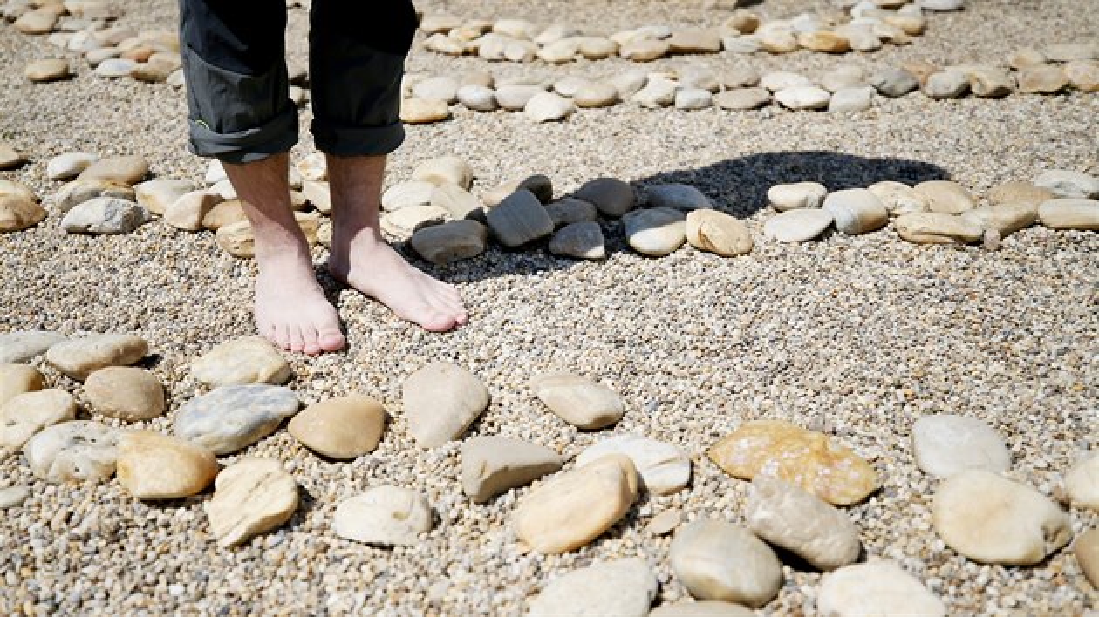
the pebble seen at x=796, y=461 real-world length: 0.22 m.
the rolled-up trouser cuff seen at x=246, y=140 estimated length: 0.16 m.
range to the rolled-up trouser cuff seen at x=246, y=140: 2.06 m.
